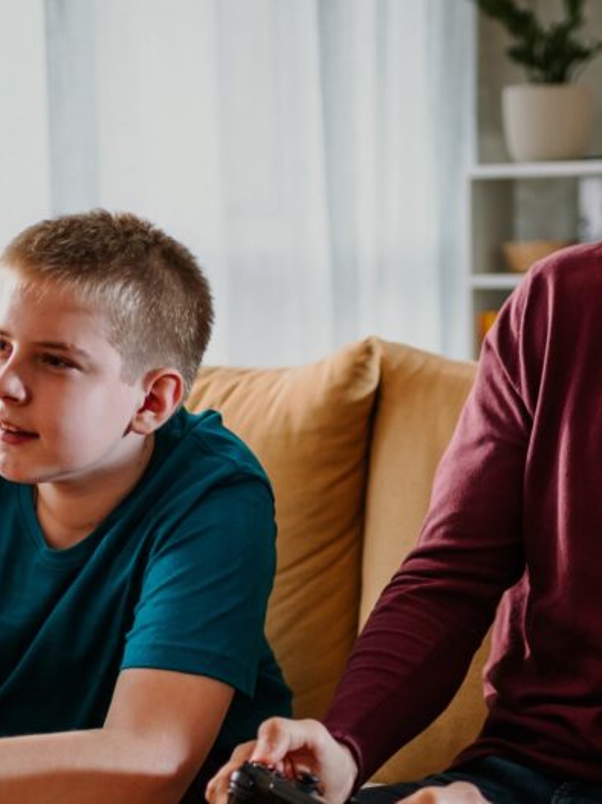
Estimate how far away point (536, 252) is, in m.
4.316
